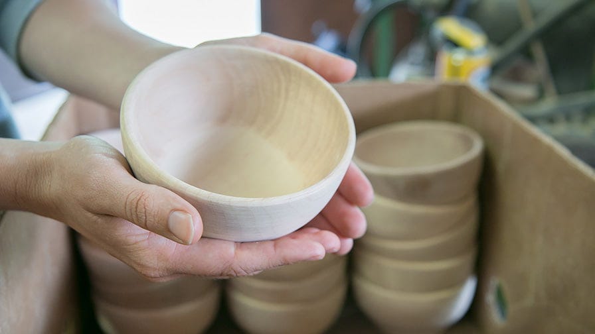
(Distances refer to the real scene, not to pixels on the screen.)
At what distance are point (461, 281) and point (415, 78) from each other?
50cm

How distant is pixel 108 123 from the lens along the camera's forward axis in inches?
27.5

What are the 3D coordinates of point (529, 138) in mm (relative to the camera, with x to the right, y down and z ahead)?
(232, -29, 523)

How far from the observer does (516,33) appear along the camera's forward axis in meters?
1.02

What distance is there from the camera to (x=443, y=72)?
0.90 metres

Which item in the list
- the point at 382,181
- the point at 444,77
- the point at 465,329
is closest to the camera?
the point at 382,181

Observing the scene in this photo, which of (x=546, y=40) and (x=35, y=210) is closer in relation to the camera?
(x=35, y=210)

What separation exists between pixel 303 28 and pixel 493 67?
0.96 m

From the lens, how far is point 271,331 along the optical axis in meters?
0.58

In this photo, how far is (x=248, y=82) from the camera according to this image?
45 cm

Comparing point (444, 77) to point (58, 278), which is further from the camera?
point (444, 77)

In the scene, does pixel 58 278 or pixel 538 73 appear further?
pixel 538 73

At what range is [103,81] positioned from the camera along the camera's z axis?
484 mm

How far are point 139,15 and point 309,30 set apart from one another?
0.57 metres

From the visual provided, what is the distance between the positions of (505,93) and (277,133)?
2.13 ft

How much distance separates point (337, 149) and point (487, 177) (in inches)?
11.8

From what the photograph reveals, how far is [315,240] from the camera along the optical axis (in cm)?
38

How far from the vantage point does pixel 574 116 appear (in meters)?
0.85

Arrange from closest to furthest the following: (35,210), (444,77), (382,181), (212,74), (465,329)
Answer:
(35,210) → (212,74) → (382,181) → (465,329) → (444,77)

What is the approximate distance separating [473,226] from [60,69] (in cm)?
47

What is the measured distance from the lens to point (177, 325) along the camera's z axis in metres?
0.56

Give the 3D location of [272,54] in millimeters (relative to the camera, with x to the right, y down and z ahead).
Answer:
(-20, -92, 423)

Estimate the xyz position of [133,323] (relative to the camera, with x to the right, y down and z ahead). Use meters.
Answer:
(-0.17, 0.16, 0.55)
